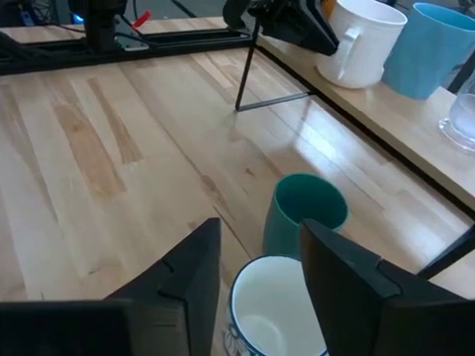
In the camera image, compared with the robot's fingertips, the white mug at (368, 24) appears higher.
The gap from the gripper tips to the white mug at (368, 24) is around 33.9 cm.
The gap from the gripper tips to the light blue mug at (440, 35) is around 39.2 cm.
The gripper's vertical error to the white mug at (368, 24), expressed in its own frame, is 8.9 cm up.
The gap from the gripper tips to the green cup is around 26.8 cm.
